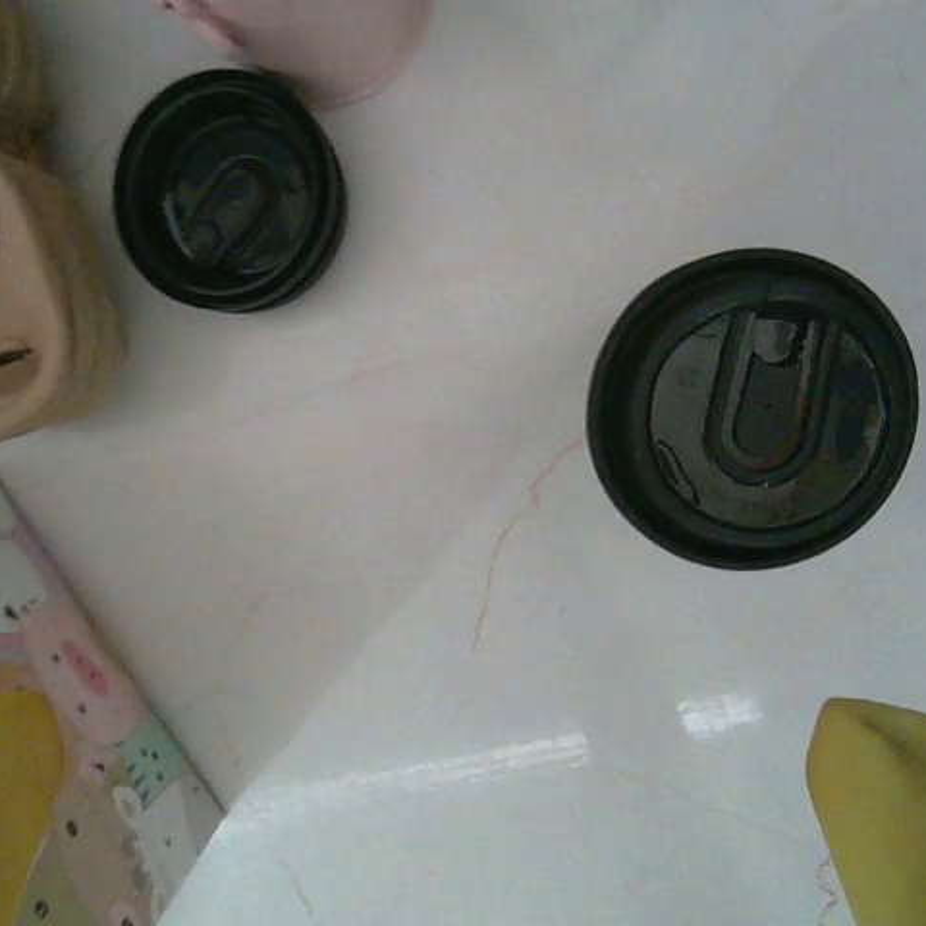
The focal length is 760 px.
(1) Estimate the black lid at (751, 409)'s real width, not how big it looks in the image. (in metres) No need to be exact. Return JSON.
Solution: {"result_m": 0.09}
(2) From where this photo was taken, how far away is the black lid at (751, 409)? (in metres) No need to be exact. Return JSON.
Solution: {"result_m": 0.20}
